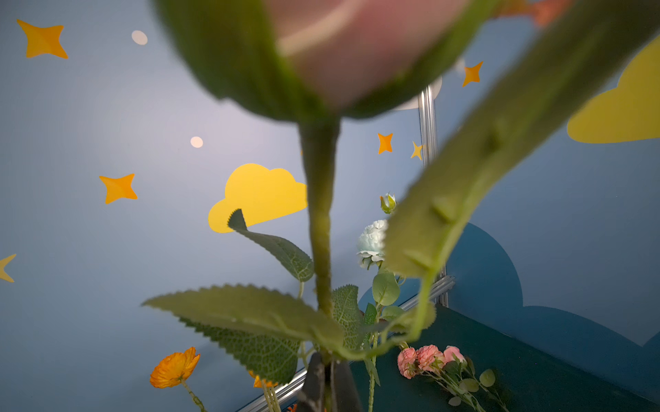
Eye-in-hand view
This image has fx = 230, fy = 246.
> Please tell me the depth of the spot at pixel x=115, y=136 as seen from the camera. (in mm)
393 mm
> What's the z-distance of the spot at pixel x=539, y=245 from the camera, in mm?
589 mm
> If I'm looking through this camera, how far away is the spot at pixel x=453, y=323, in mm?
754 mm
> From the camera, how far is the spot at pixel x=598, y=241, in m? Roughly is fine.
0.50 m
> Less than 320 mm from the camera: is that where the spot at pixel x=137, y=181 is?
no
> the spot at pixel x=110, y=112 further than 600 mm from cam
no
